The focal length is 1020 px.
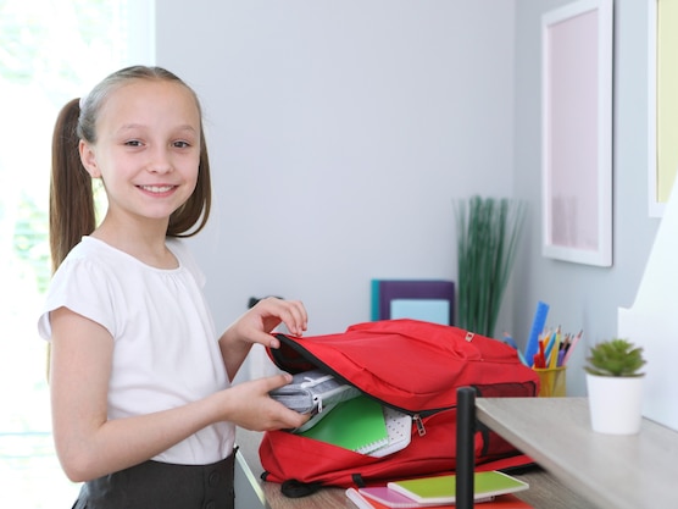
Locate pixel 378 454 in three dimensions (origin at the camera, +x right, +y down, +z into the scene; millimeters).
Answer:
(52, 261, 1330)

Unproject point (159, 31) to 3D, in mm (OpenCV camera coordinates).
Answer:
(-369, -458, 2097)

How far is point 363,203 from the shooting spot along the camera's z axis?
2.22 metres

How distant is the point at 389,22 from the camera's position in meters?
2.22

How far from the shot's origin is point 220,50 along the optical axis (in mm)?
2130

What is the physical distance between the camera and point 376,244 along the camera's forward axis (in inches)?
87.5

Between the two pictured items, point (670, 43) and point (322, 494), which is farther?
point (670, 43)

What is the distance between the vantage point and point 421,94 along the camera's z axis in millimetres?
2236

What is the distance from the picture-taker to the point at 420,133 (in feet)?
7.35

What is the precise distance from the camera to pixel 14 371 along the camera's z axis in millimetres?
2226

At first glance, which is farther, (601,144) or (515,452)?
(601,144)

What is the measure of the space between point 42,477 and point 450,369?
48.0 inches

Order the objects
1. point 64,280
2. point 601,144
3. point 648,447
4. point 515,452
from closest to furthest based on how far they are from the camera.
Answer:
point 648,447
point 64,280
point 515,452
point 601,144

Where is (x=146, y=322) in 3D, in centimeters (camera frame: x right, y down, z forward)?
(-24, 8, 126)

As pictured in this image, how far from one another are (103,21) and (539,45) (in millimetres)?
945

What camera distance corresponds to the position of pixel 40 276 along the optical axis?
224 centimetres

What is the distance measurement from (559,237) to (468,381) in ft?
2.28

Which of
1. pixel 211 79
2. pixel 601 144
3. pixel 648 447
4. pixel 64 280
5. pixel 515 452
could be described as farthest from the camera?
pixel 211 79

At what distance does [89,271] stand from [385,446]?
44 centimetres

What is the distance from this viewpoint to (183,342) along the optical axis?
4.31ft

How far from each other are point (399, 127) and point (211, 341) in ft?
3.26

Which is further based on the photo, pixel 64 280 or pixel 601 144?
pixel 601 144

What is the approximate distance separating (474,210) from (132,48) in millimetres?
823
